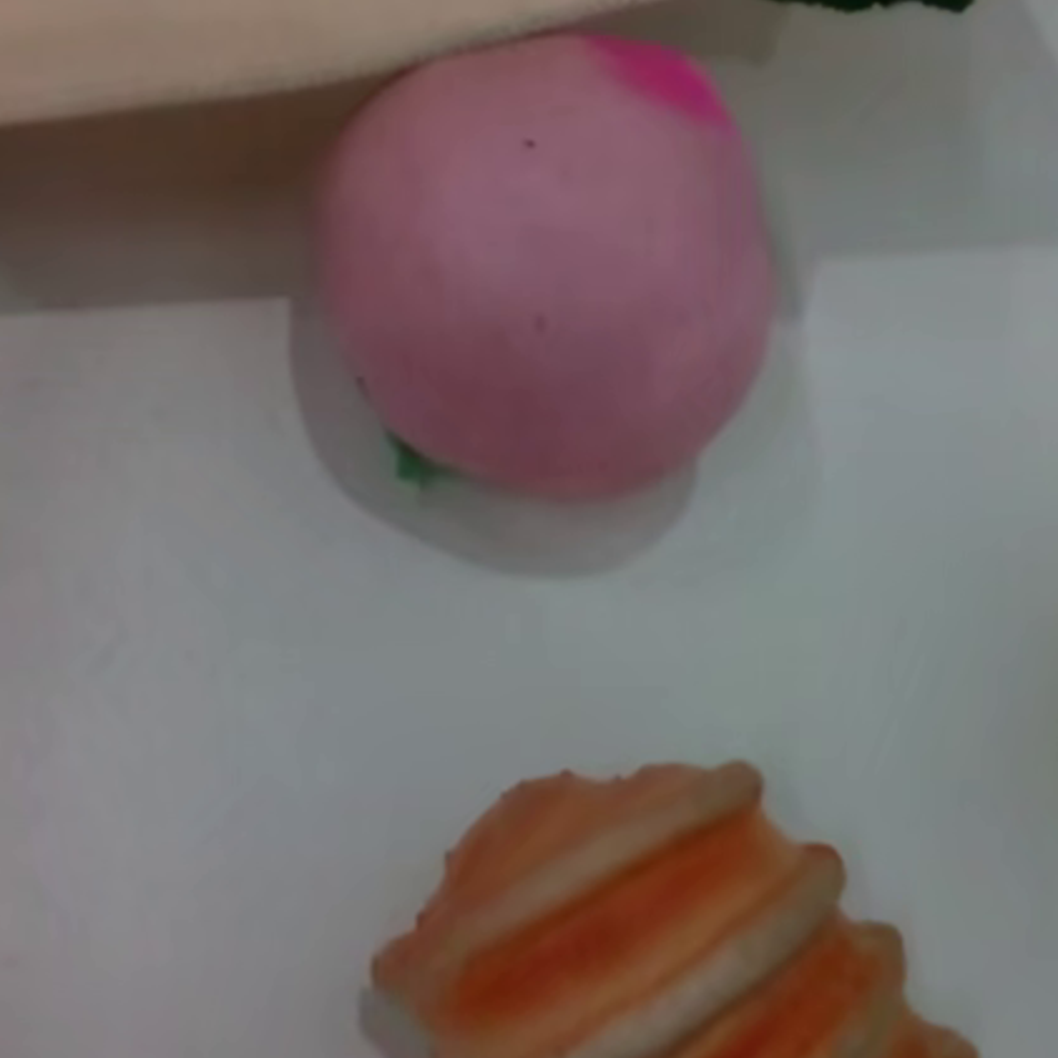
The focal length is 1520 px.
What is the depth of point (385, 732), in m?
0.207
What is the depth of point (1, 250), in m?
0.215
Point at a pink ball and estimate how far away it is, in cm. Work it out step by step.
Location: (546, 277)
Edges: (503, 48), (588, 495)
Size in the image = √((588 − 503)² + (495 − 48)²) = 455 px
Actual size ≈ 5.6 cm
Depth = focal length × actual size / size in the image = 1520 × 5.6 / 455 = 18.7 cm
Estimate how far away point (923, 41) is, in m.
0.276
